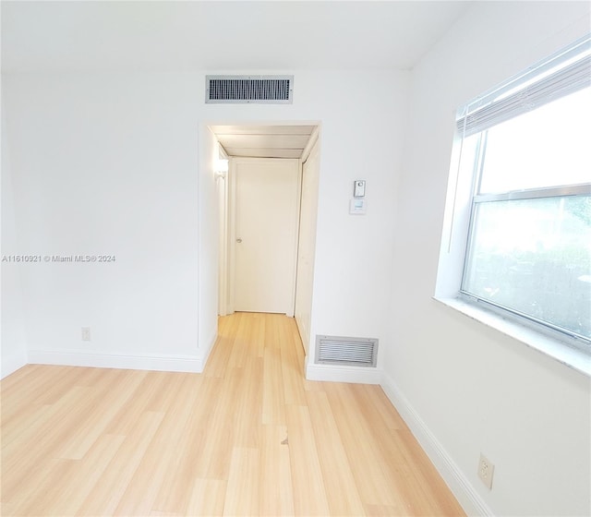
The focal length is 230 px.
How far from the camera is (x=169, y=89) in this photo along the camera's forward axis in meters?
1.76

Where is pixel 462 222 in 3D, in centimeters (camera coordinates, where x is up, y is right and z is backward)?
(20, 93, -130)

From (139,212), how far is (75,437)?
149 cm

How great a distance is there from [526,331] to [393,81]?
69.3 inches

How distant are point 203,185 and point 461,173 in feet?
5.86

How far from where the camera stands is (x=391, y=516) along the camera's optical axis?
3.38 ft

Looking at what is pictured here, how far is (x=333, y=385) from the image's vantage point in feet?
6.27

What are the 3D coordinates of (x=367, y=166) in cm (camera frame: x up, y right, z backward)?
(70, 55, -177)

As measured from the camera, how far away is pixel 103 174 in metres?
1.83

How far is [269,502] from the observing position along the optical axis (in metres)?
1.06

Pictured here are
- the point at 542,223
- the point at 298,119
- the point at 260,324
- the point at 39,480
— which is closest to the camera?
the point at 542,223

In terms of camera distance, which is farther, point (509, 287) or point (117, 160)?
point (117, 160)

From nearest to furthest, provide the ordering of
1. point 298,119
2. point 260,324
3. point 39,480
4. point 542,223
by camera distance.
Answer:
1. point 542,223
2. point 39,480
3. point 298,119
4. point 260,324

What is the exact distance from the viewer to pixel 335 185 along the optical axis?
1.79 m

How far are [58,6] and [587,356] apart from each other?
2.82 meters

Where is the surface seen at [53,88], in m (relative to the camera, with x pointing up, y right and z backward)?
(1.28, -1.82, -1.75)

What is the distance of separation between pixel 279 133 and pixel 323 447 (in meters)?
2.53

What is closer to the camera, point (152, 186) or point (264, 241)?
point (152, 186)

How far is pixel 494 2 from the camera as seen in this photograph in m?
1.04

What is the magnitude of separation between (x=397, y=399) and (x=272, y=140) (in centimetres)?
261

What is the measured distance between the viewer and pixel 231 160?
3033 mm

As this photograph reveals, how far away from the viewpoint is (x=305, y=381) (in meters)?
1.94

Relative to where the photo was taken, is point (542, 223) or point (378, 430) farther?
point (378, 430)
